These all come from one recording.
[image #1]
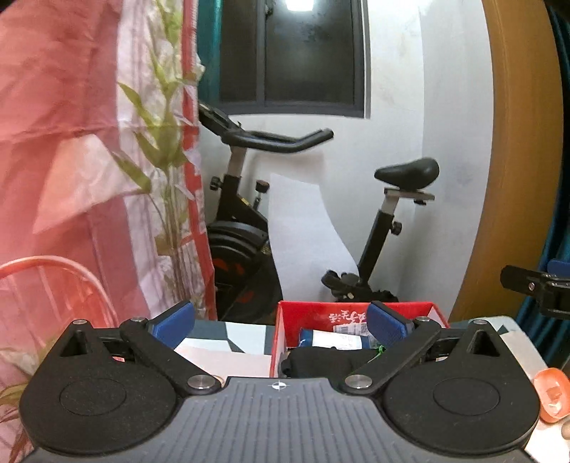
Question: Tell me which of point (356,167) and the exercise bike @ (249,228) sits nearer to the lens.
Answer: the exercise bike @ (249,228)

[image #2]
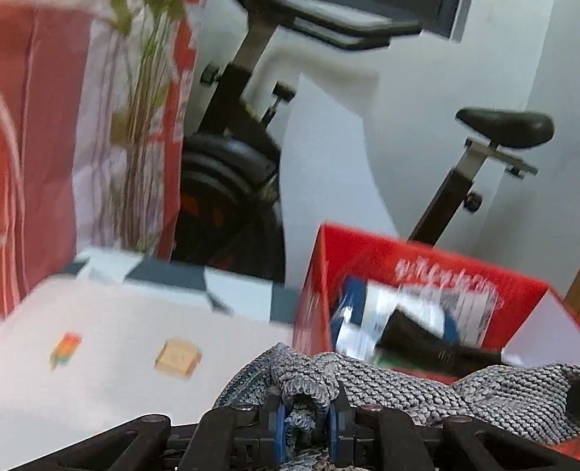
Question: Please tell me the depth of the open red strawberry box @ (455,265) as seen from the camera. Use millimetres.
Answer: 438 millimeters

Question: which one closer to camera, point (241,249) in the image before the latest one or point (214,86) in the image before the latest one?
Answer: point (241,249) in the image before the latest one

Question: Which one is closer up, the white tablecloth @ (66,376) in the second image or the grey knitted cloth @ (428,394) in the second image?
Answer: the grey knitted cloth

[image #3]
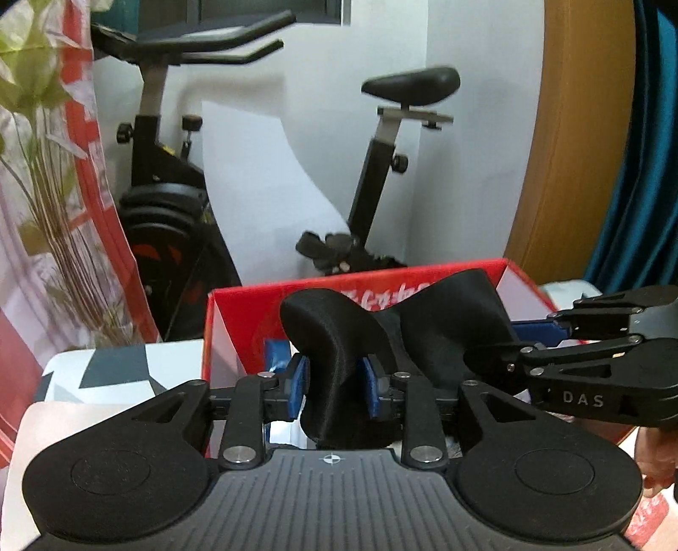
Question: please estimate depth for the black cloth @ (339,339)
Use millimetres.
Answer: 128 millimeters

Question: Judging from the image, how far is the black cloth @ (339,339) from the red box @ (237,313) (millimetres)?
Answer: 162 millimeters

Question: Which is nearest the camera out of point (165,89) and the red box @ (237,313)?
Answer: the red box @ (237,313)

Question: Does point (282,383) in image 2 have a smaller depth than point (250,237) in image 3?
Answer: yep

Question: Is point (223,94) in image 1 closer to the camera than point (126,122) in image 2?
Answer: nope

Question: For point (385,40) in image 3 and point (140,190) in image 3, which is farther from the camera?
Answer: point (385,40) in image 3

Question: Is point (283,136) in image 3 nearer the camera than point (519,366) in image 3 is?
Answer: nope

